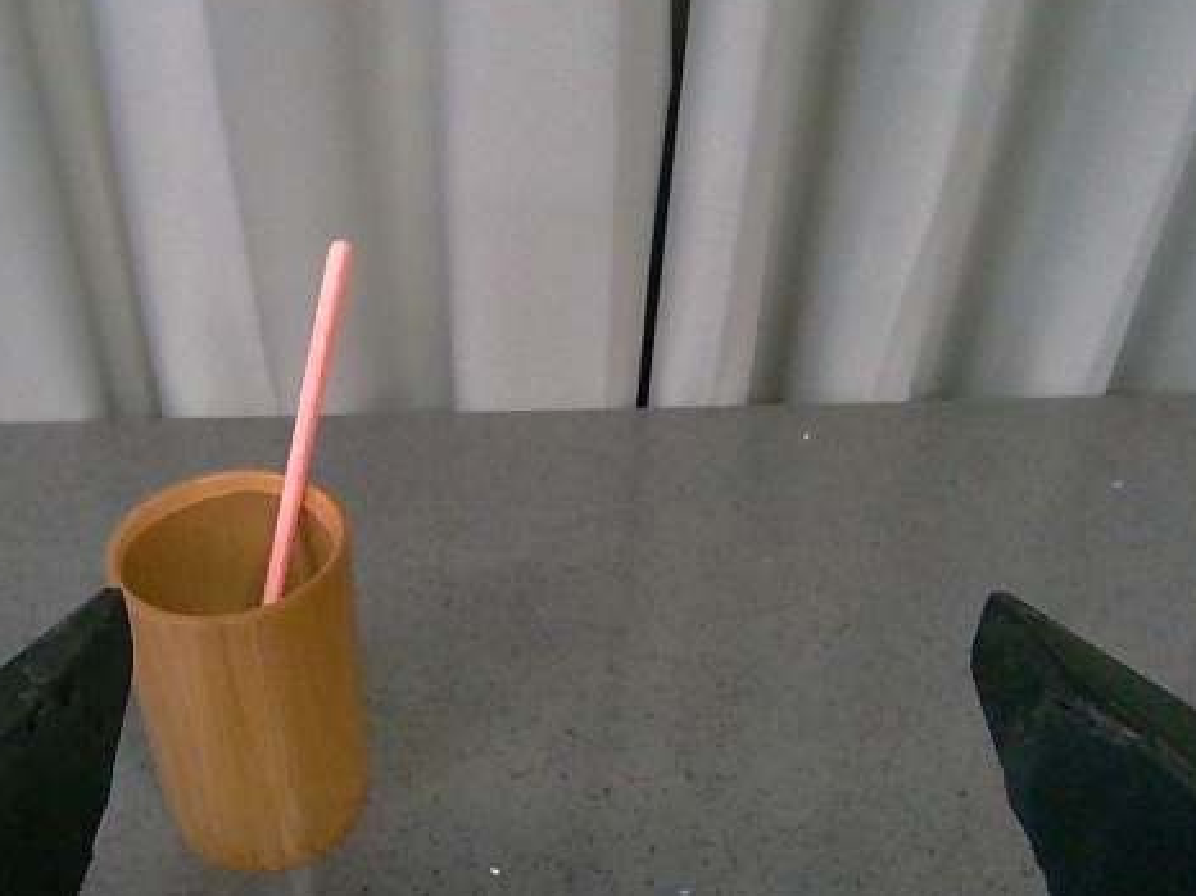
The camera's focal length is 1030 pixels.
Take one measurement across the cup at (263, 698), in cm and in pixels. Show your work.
Physical span ≈ 14.6 cm
Endpoints: (210, 475), (302, 862)
Apparent span = √((302 − 210)² + (862 − 475)²) = 398 px
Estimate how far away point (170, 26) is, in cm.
52.4
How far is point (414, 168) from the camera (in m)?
0.615
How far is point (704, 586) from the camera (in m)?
0.512
